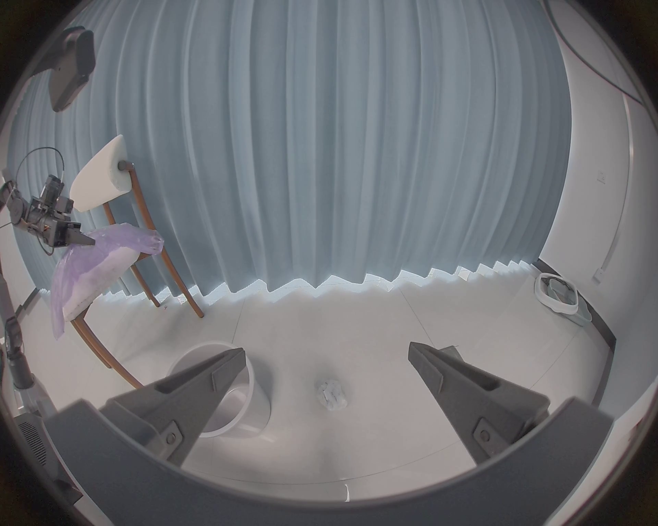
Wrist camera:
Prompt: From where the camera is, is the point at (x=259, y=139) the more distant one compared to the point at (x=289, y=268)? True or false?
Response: false

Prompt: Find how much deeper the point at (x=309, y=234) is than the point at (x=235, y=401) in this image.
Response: 287 mm

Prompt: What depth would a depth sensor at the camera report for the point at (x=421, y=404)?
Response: 418 mm

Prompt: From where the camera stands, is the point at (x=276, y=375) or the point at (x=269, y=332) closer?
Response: the point at (x=276, y=375)

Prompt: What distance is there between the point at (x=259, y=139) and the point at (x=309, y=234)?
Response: 395 mm

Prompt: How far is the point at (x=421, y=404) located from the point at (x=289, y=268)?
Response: 760 mm

